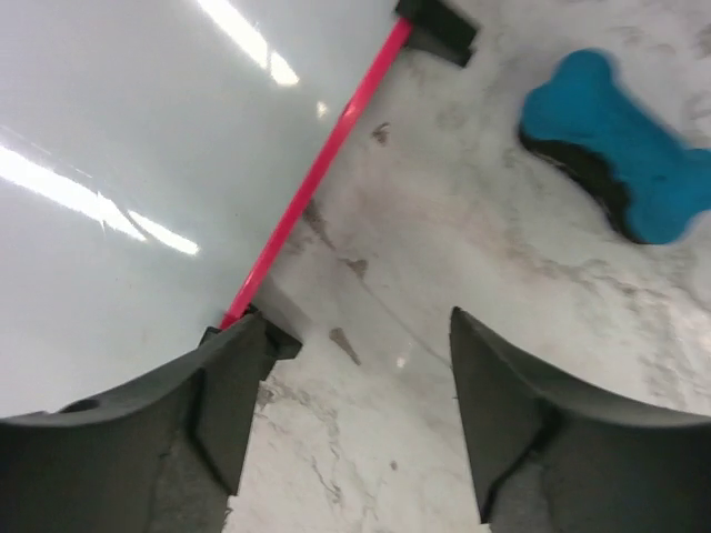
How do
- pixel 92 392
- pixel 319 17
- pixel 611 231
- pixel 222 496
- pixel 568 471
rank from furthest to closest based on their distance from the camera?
pixel 92 392, pixel 611 231, pixel 319 17, pixel 222 496, pixel 568 471

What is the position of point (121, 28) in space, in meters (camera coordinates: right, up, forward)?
(-0.079, 0.079, 0.141)

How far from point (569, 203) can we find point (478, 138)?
4.6 cm

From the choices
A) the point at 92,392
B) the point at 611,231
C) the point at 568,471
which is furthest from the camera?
the point at 92,392

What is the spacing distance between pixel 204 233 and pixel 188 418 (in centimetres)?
10.1

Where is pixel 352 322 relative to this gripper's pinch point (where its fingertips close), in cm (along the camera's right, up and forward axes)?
(-0.3, -0.7, 5.3)

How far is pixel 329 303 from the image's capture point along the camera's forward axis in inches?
8.07

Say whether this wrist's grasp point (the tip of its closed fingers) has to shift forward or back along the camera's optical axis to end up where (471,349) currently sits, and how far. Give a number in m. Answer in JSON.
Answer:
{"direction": "back", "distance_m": 0.030}

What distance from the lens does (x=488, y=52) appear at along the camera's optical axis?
18.1 cm

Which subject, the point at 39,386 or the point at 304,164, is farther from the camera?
the point at 39,386

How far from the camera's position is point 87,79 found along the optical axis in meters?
0.14

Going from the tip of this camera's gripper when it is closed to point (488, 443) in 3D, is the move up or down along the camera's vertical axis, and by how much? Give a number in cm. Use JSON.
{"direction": "down", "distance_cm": 2.4}

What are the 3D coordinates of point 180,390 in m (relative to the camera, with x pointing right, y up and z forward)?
(-0.035, -0.023, 0.083)

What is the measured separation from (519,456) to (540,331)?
0.344ft

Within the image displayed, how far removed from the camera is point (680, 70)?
6.38 inches

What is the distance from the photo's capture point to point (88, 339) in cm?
18.1

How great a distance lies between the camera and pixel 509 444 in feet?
0.30

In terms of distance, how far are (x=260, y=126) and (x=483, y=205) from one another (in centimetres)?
9.6

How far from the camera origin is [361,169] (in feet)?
0.65

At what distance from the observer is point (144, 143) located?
155 mm

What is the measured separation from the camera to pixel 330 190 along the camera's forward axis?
0.665ft

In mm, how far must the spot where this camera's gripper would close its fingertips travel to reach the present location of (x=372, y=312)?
50

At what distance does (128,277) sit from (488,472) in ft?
0.49

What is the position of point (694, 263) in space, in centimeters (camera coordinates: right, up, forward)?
(12.6, 0.2, 16.3)

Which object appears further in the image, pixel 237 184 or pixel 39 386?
pixel 39 386

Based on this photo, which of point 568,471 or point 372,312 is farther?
point 372,312

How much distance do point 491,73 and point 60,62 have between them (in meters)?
0.16
